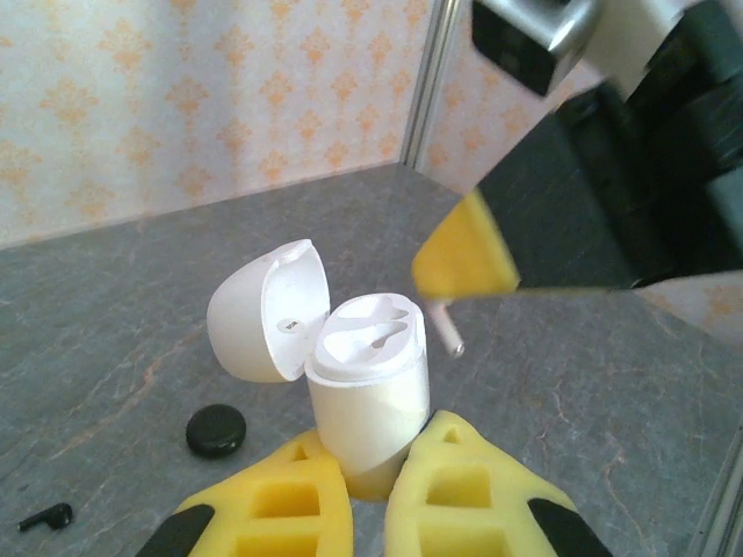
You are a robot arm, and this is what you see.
(1) Which object has less sideways clearance from the picture's left border, the black earbud at (58, 515) or the lid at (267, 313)?
Solution: the black earbud
(2) If this photo were mirrored horizontally, would the black earbud at (58, 515) appear to the left or right of the lid?
Solution: right
(3) Zoomed in at the bottom of this image and scrolling up, which of the lid or the black earbud at (58, 515) comes into view first?
Solution: the black earbud
(4) A scanner reads this picture one horizontal line at a time, beginning with the bottom line. Which of the lid or the black earbud at (58, 515) does it reach first?
Solution: the black earbud
